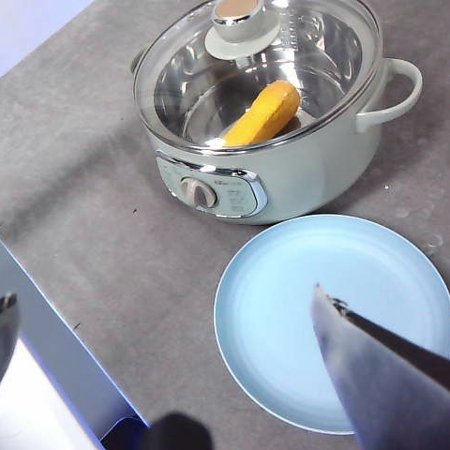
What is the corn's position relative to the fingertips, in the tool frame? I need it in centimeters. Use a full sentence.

In gripper coordinates, the offset from the fingertips to the corn is 10.7 centimetres right, 2.6 centimetres up and 33.3 centimetres forward.

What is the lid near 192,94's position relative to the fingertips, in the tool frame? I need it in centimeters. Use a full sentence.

In gripper coordinates, the offset from the fingertips to the lid near 192,94 is 2.8 centimetres right, 3.4 centimetres up and 40.6 centimetres forward.

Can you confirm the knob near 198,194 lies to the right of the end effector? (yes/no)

Yes

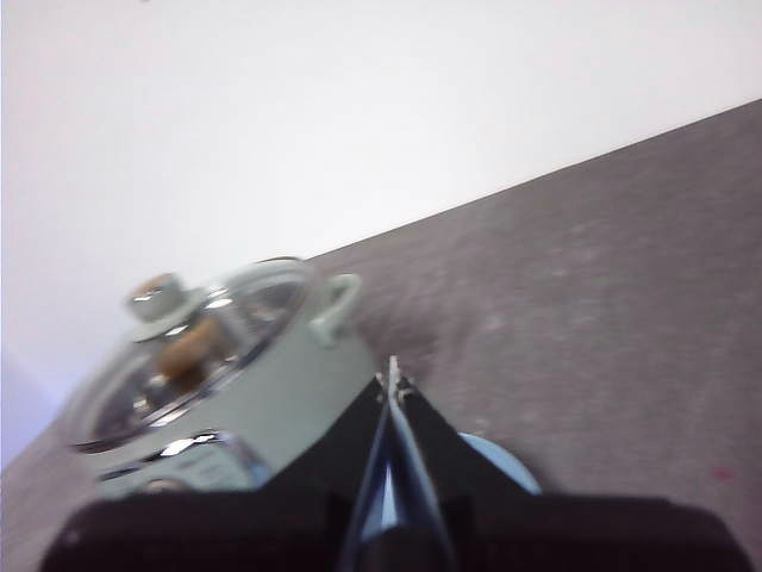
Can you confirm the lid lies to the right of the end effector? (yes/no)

No

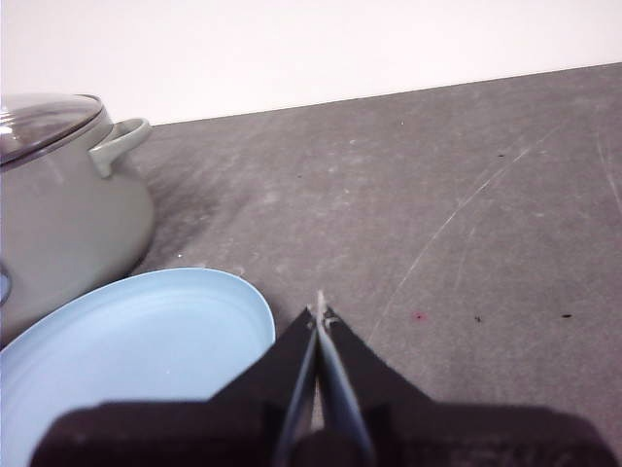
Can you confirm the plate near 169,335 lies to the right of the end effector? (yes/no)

No

